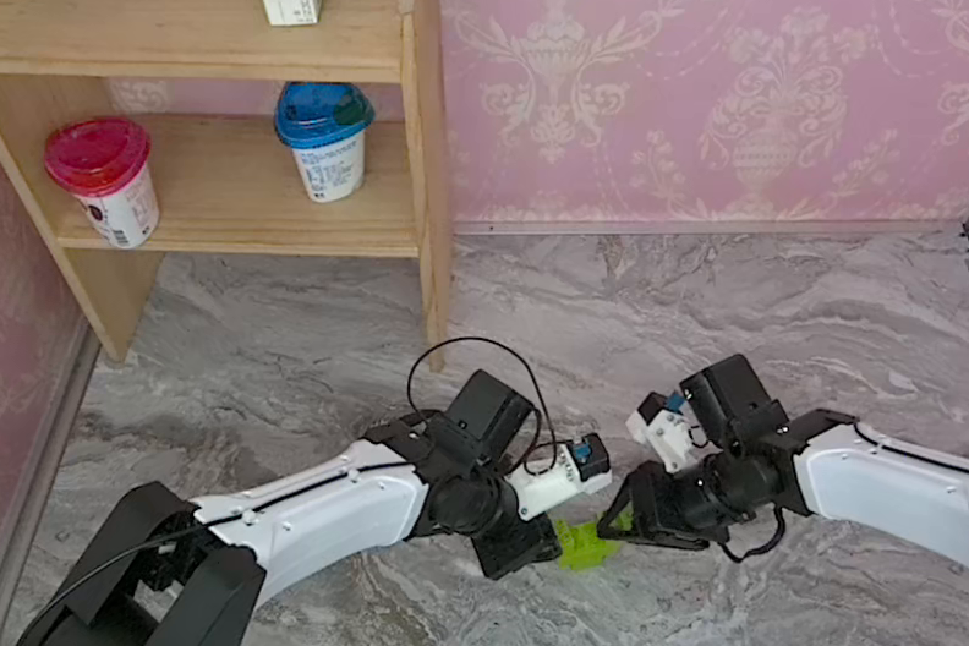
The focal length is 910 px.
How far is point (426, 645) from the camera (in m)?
0.879
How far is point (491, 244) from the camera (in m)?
1.219
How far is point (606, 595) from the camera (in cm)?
91.1
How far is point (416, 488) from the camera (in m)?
0.630
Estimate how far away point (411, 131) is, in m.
0.800
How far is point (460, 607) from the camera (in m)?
0.902
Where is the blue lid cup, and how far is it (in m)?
(327, 138), 0.881 m
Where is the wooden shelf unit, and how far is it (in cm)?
(133, 135), 86.7 cm
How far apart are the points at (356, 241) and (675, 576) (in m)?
0.470
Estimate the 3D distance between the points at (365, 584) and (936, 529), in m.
0.559
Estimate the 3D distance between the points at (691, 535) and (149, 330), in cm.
70.7
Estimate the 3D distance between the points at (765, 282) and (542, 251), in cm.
29.2
